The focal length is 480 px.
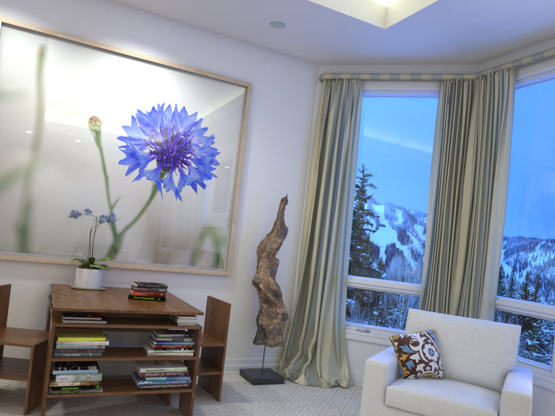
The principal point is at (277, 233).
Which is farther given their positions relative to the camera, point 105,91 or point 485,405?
point 105,91

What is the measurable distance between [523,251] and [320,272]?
55.9 inches

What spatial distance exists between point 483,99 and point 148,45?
2.38 metres

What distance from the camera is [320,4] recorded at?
294 centimetres

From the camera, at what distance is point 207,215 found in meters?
3.53

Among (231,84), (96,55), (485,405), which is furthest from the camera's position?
(231,84)

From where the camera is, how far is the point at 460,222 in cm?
347

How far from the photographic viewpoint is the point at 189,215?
11.4ft

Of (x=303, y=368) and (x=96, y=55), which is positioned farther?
(x=303, y=368)

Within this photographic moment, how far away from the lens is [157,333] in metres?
2.56

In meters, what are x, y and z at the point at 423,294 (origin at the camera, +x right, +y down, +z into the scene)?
(1.07, 0.45, 3.54)

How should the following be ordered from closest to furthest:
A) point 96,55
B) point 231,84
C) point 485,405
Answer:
point 485,405
point 96,55
point 231,84

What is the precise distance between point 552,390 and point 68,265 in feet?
10.1

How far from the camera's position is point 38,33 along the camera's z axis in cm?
300

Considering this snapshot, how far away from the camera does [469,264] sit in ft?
11.1

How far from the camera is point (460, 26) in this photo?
9.92ft

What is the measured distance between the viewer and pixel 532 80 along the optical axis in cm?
319

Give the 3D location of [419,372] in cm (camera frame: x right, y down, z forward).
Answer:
(78, 77, 265)

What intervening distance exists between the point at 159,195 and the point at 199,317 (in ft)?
3.07

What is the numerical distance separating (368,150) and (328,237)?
2.56 ft

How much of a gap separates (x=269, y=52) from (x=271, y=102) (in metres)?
0.38

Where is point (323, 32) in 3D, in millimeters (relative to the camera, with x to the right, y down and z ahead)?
(316, -1393, 3314)

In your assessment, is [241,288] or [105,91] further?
[241,288]
